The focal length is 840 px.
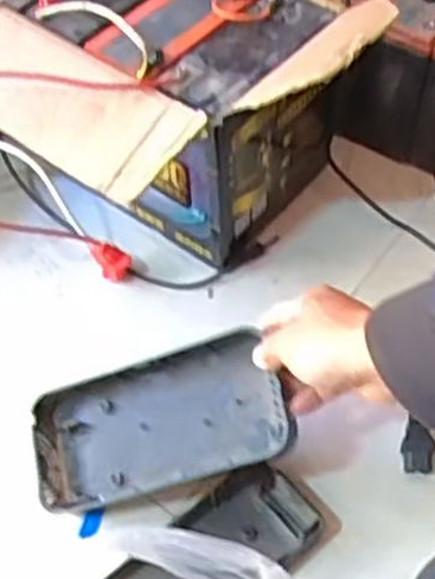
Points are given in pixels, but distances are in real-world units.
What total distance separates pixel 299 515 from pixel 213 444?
9.0 centimetres

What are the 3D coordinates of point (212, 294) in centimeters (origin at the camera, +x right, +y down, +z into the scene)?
(-0.4, 0.4, 80.6)

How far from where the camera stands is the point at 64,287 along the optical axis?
815 millimetres

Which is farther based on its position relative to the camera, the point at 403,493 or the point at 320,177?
the point at 320,177

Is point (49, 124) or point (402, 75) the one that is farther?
point (402, 75)

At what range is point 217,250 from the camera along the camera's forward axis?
0.81 meters

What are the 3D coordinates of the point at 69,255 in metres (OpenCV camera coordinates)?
(-0.147, -0.035, 0.844)

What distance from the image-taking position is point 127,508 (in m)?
0.69

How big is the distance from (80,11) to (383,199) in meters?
0.35

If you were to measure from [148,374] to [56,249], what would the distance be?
0.22 metres

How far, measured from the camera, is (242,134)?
2.272 ft

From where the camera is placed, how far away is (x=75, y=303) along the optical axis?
2.602 feet

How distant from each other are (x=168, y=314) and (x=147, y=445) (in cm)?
14.3

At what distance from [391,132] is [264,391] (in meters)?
0.37

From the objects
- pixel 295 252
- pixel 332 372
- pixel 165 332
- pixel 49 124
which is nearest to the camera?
pixel 332 372

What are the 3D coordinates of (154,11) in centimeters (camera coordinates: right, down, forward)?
(-5.6, -24.9, 74.4)

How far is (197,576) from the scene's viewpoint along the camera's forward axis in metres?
0.33

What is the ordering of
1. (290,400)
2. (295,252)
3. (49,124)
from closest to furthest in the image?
(290,400)
(49,124)
(295,252)

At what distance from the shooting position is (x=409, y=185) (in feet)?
2.88

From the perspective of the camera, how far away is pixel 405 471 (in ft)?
2.32

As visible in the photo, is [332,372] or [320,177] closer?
[332,372]

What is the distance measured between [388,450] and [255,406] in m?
0.14

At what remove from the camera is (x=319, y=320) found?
551mm
